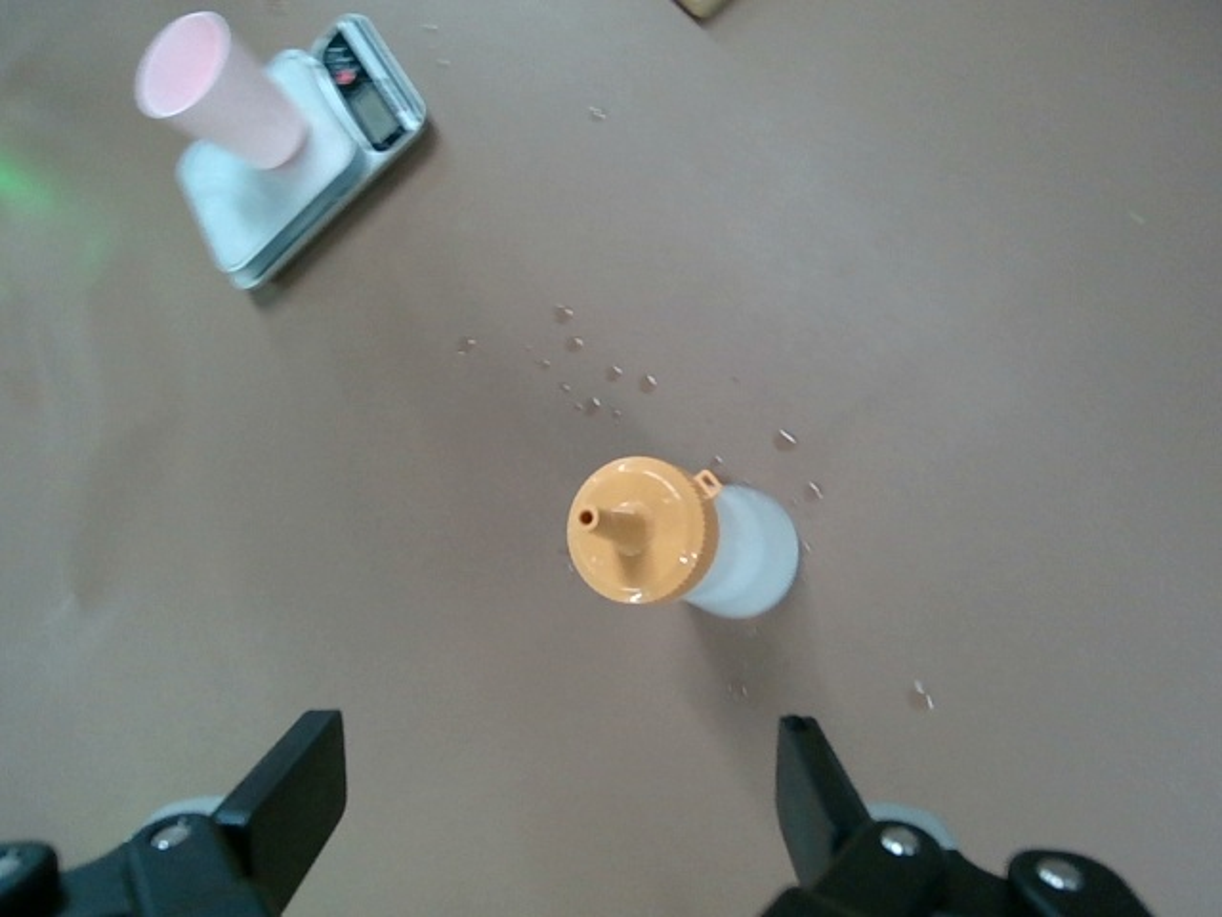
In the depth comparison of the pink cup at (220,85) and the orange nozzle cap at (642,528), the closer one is the orange nozzle cap.
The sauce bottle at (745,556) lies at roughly 31.1 centimetres from the camera.
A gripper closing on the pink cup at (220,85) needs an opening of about 7.1 centimetres.
